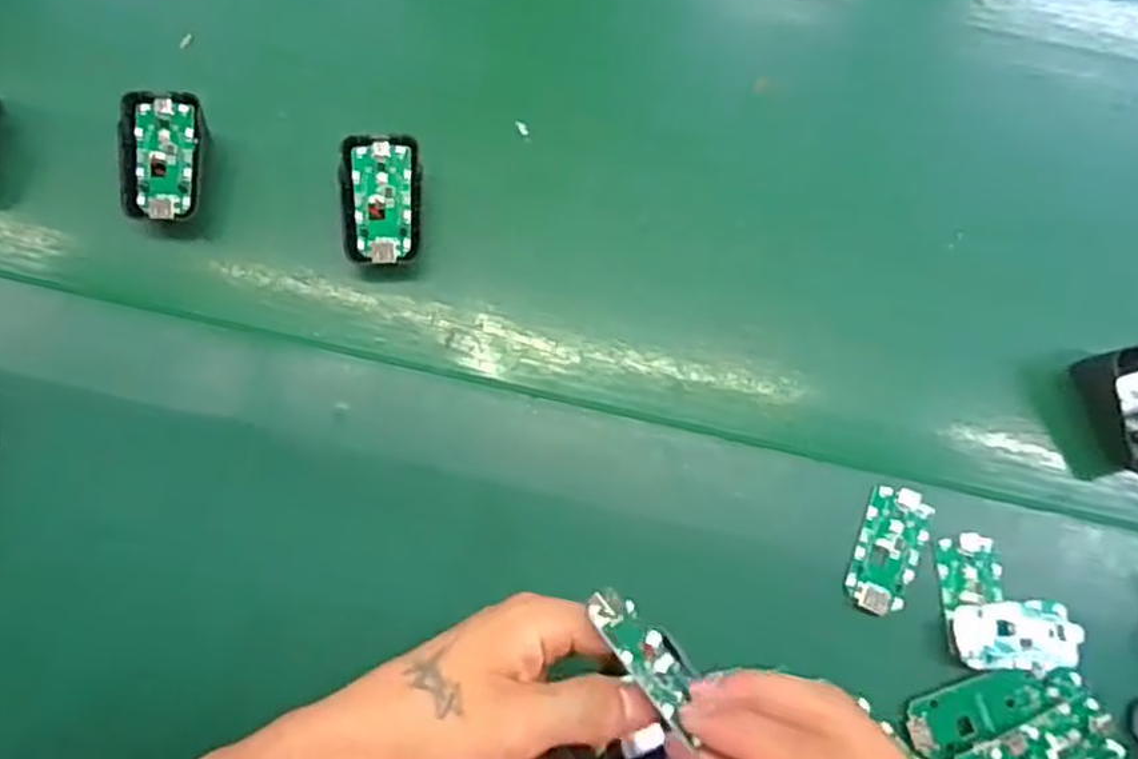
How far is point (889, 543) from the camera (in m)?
0.408
